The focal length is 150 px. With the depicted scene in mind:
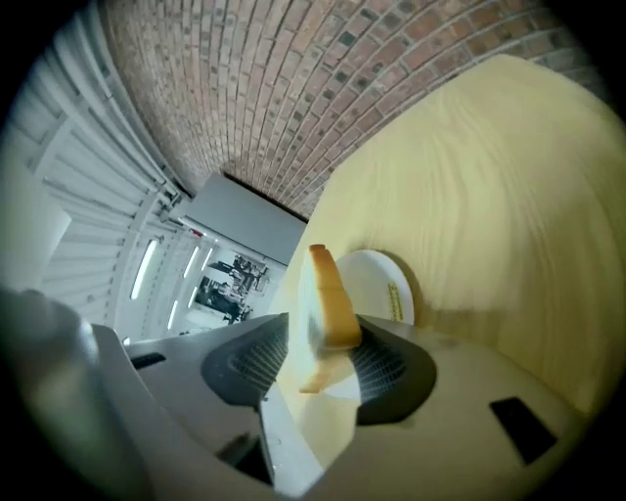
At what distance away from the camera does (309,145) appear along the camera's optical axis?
699 mm

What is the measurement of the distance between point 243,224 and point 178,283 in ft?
12.592

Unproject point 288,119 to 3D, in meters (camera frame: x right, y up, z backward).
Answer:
(-0.129, 0.616, -0.579)

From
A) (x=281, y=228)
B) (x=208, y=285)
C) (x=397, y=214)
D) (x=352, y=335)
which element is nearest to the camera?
(x=352, y=335)

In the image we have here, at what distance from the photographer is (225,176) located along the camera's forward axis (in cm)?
137.0

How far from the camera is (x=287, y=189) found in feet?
4.020

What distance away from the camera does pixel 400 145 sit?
8.80 inches

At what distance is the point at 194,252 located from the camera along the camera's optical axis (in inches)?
138.42

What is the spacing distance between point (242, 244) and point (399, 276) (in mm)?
1424

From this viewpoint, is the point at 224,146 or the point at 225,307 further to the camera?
the point at 225,307

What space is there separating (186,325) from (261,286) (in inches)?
100.92

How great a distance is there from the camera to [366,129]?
50.7 cm

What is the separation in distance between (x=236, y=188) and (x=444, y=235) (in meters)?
1.604

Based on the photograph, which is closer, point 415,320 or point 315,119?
point 415,320

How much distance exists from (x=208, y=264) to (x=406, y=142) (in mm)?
4760

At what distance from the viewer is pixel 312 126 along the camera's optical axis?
0.584 metres

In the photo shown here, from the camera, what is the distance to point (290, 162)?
88.6 cm

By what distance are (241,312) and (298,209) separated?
154.31 inches

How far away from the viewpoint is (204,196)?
1165mm

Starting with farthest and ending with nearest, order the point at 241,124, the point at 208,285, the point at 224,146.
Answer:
the point at 208,285 > the point at 224,146 > the point at 241,124

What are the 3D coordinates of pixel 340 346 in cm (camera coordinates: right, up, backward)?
(1.7, -6.3, -8.3)

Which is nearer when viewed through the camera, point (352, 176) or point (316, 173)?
point (352, 176)

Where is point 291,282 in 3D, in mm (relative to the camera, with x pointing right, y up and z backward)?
(-58, -88, -365)
